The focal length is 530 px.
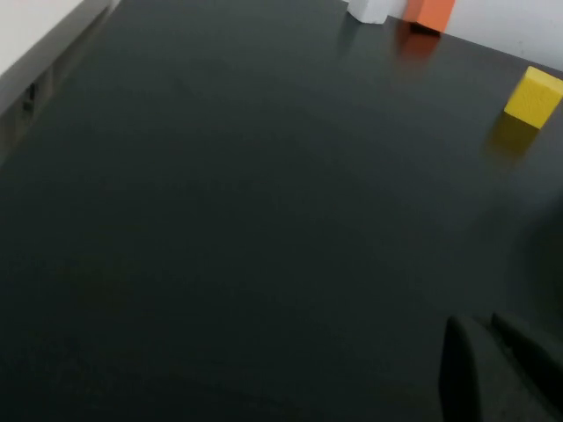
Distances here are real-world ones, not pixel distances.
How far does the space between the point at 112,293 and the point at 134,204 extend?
2.17 inches

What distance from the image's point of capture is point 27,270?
0.682 feet

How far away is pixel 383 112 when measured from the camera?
0.404 m

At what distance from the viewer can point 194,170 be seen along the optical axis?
28.4cm

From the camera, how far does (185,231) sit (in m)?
0.248

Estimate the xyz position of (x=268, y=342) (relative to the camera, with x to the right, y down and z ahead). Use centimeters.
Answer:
(-0.4, 5.0, 21.4)

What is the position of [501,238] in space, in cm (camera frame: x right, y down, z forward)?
(13.3, 1.2, 31.7)

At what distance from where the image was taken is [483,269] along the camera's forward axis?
0.290 meters

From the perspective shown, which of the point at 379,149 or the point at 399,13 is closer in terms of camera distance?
the point at 379,149

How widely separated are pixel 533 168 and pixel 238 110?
8.85 inches

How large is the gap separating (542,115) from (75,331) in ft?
1.380

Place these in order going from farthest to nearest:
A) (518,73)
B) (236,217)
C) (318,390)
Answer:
(518,73), (236,217), (318,390)

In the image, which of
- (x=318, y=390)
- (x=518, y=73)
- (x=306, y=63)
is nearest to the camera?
(x=318, y=390)

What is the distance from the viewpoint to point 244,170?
29.7 centimetres

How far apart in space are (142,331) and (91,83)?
0.597 feet

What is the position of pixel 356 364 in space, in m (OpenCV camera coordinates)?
(0.032, 0.060, 0.218)

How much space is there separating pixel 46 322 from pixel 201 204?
3.79 inches

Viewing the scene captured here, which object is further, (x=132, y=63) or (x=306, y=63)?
(x=306, y=63)

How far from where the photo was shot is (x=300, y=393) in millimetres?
200

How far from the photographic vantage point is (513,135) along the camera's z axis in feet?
1.431

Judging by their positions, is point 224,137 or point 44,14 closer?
point 224,137

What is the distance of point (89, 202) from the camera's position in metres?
0.245

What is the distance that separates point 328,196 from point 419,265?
2.48 inches
